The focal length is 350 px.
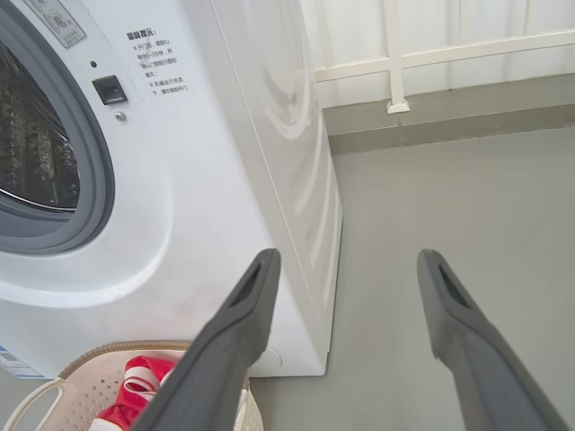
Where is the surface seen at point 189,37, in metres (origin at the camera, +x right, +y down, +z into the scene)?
(-0.071, -0.130, 0.257)

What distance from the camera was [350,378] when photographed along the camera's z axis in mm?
529

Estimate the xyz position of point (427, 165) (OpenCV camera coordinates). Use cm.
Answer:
(39.4, -14.0, 93.0)

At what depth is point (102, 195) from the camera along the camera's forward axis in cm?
39.0

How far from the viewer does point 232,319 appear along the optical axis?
79mm

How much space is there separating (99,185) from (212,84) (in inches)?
7.24

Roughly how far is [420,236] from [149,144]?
578 mm

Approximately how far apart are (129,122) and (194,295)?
0.22 metres

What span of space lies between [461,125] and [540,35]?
1.163 feet

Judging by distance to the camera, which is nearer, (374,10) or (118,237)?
(118,237)

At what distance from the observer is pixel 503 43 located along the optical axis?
36.59 inches

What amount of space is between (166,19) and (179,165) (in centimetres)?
12.2

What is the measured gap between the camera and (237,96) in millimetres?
314

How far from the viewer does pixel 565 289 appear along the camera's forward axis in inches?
20.61

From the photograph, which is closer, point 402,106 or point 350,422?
point 350,422

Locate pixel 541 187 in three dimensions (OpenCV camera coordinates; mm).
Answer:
(594, -64, 731)

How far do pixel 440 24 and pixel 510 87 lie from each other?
318 mm

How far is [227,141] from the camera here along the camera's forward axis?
11.90 inches

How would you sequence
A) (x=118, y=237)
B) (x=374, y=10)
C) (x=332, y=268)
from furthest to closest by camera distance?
1. (x=374, y=10)
2. (x=332, y=268)
3. (x=118, y=237)

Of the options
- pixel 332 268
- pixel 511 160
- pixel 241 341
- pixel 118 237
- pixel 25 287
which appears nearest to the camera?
pixel 241 341

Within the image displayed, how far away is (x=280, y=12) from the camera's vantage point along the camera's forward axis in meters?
0.46

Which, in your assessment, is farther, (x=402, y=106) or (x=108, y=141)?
(x=402, y=106)

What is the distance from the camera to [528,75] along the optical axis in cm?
103.5
